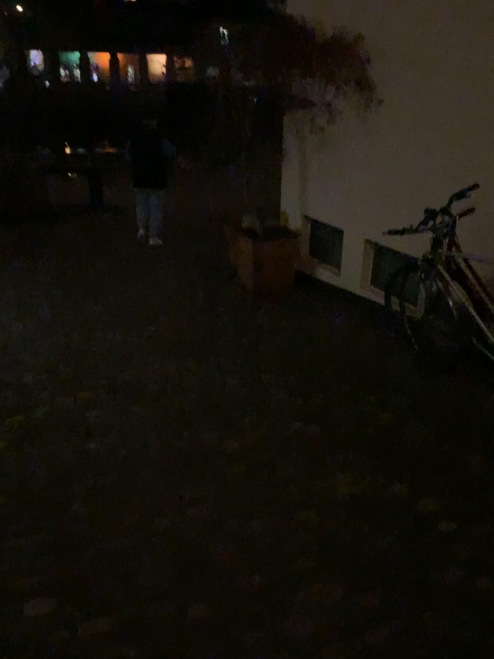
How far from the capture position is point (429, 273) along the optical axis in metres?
4.03

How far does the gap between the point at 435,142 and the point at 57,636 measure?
3755 mm

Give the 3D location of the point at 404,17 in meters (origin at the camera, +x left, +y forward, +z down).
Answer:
(-1.11, 4.55, -2.19)

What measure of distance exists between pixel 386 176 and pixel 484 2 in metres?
1.39

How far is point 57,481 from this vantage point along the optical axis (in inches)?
107

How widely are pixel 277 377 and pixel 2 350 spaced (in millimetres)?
1872

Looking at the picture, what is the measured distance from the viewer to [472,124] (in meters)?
4.01

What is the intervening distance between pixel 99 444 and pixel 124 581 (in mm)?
1061

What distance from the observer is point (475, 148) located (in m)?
4.01

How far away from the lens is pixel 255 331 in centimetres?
496

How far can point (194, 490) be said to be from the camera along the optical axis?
2667 mm

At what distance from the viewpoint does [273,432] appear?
3.22m

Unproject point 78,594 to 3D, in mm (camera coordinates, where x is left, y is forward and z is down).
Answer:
(525, 2027, 826)

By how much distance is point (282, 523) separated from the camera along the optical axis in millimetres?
2434

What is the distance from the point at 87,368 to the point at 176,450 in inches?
52.0

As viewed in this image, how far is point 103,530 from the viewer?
2.38 m

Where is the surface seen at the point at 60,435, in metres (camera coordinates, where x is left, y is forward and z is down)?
(0.91, 3.16, 0.51)
